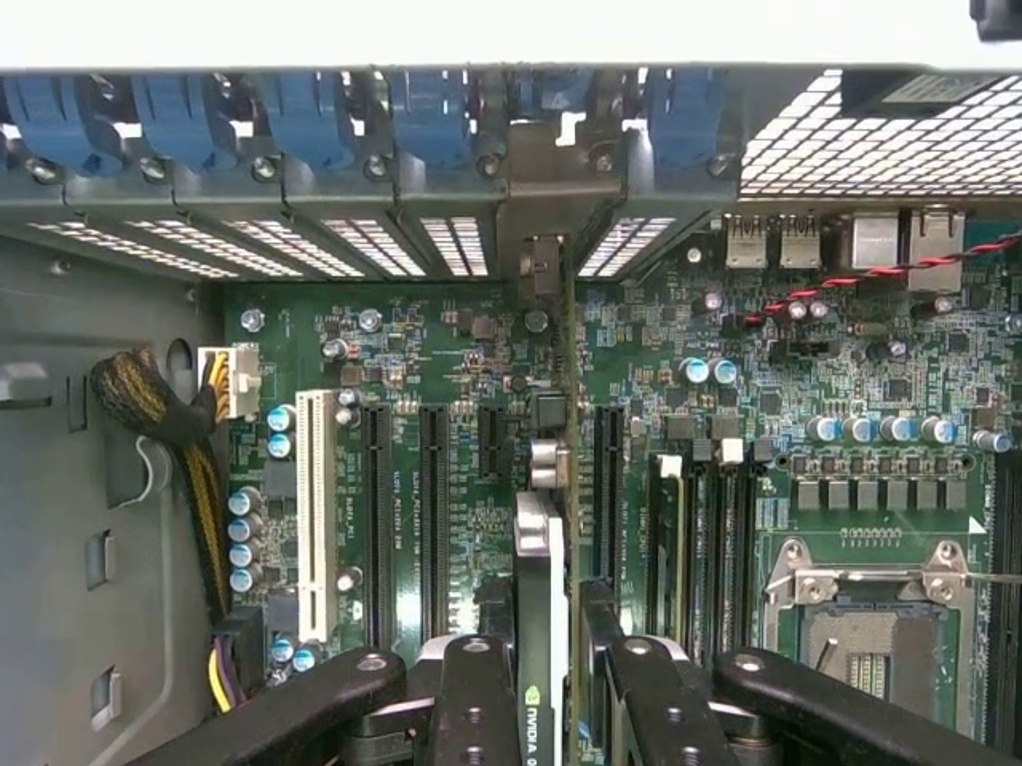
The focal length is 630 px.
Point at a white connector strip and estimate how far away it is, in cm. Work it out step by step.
Pixel: (316, 426)
Opposite edges: (315, 391), (317, 640)
Apparent span = sqrt((317 - 315)^2 + (640 - 391)^2) = 249 px
Real span: about 8.5 cm
Distance = focal length * real span / apparent span = 630 * 8.5 / 249 = 21.5 cm
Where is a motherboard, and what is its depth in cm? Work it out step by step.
Pixel: (786, 474)
Opposite edges: (230, 435), (994, 496)
Apparent span = sqrt((994 - 230)^2 + (496 - 435)^2) = 766 px
Real span: about 27.6 cm
Distance = focal length * real span / apparent span = 630 * 27.6 / 766 = 22.7 cm
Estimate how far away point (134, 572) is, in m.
0.183
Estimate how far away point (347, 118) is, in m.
0.106
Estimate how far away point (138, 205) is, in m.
0.115
